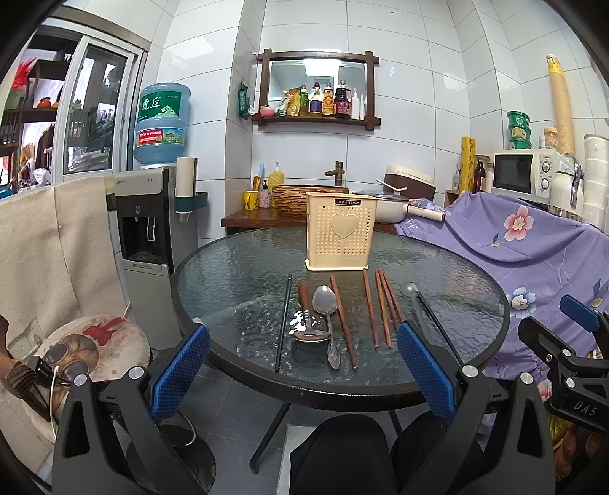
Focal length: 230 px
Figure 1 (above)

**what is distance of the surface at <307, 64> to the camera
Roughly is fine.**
1136 millimetres

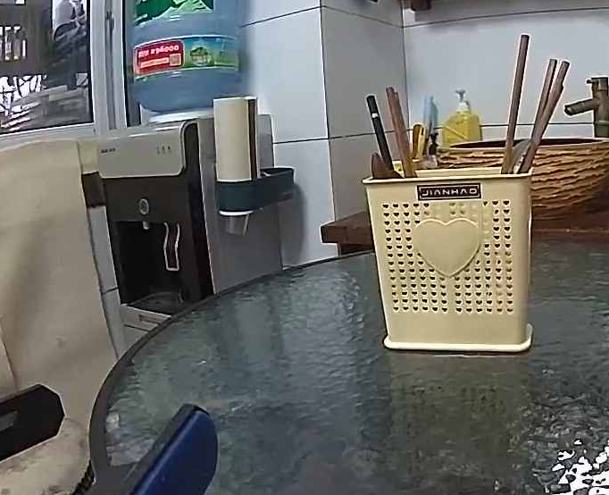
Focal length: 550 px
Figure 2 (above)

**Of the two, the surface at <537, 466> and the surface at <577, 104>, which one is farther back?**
The surface at <577, 104>

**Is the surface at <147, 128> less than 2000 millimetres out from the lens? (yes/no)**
Yes

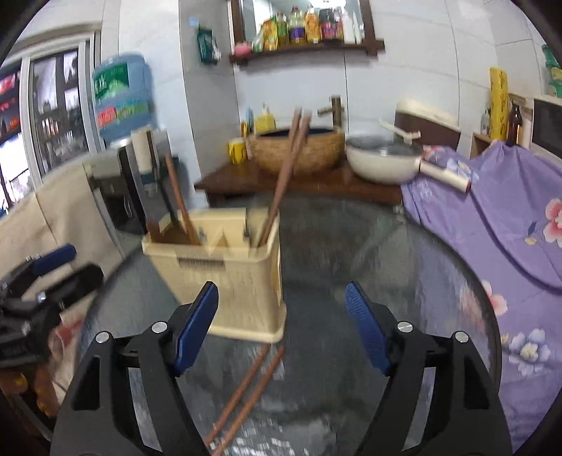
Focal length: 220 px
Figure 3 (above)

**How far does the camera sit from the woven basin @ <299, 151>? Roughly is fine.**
196 millimetres

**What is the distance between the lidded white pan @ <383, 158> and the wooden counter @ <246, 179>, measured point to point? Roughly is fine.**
498 millimetres

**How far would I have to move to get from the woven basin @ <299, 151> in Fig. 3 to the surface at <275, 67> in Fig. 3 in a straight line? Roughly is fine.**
1012 millimetres

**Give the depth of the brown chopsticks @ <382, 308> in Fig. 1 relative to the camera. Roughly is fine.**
336 millimetres

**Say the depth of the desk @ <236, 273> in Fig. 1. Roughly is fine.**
457 millimetres

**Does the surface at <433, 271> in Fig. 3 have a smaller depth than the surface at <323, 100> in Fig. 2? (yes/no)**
Yes

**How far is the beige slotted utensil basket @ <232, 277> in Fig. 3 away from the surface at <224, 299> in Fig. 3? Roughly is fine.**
42 millimetres

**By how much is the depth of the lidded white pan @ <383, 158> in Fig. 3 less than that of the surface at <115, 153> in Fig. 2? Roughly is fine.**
624 millimetres

